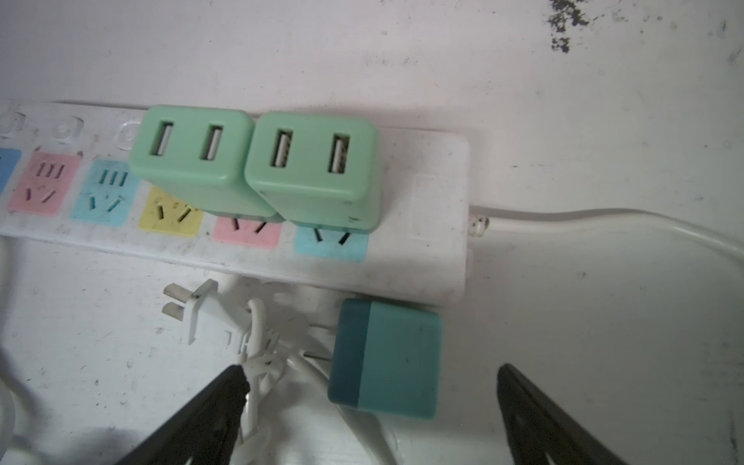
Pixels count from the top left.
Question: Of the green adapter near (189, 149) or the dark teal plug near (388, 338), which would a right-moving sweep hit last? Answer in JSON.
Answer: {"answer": "the dark teal plug"}

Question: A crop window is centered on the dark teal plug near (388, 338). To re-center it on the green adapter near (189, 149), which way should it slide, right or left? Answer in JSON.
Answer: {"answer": "left"}

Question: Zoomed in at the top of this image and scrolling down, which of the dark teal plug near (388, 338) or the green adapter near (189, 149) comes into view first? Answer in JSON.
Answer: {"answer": "the green adapter"}

